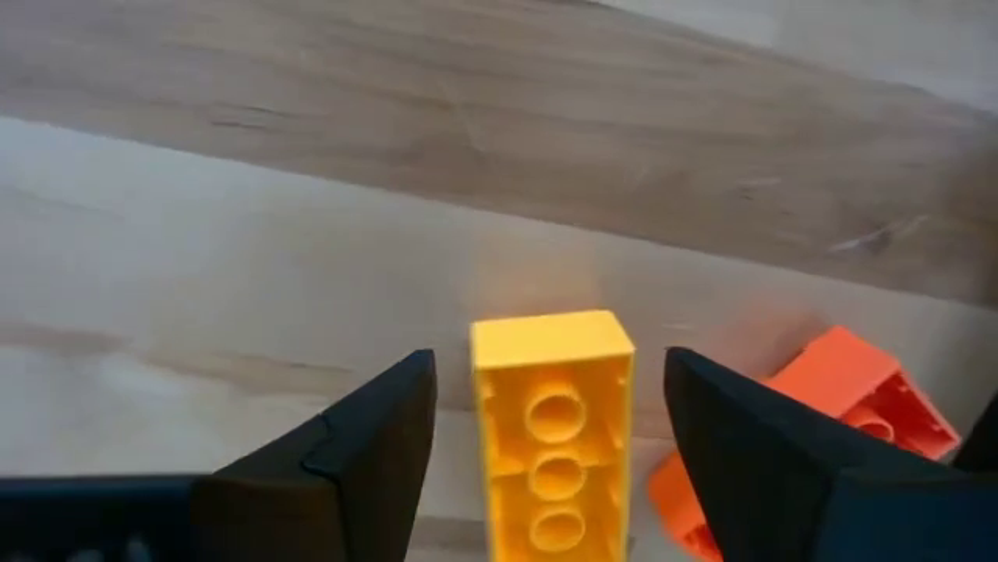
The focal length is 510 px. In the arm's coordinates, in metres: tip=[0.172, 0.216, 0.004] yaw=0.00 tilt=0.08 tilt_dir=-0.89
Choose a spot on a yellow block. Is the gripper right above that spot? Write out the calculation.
Yellow block: pixel (554, 422)
Spot straight below the gripper: (556, 367)
Error right in the picture ≈ -0.002 m
Error up in the picture ≈ -0.006 m
Picture right, in the arm's axes = (cos(yaw), sin(yaw)) = (cos(0.00), sin(0.00)) = (1.000, 0.000)
Picture up, in the arm's axes = (-sin(yaw), cos(yaw)) = (0.000, 1.000)
Move = error right × picture right + error up × picture up = -0.002 × (1.000, 0.000) + (-0.006) × (0.000, 1.000) = (-0.002, -0.006) m
New position = tip + move = (0.172, 0.216) + (-0.002, -0.006) = (0.170, 0.210) m
Distance to move = √((-0.002)² + (-0.006)²) = 0.006 m
Lined up (within 0.02 m)? 0.006 < 0.02, so yes
